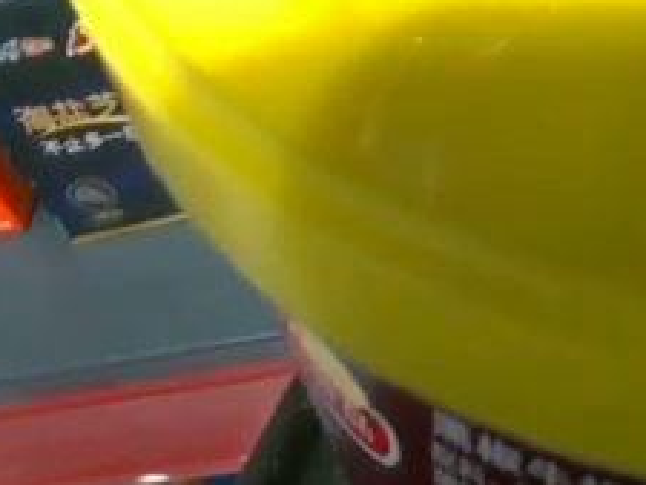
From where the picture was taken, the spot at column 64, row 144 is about 359 mm away.
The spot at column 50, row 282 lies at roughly 389 mm from the camera.
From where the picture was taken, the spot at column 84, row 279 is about 385 mm away.
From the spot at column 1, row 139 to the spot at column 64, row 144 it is 20 mm.
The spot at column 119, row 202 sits 380 mm from the camera.
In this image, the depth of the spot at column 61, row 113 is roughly 349 mm.
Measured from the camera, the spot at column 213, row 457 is 363 mm away.
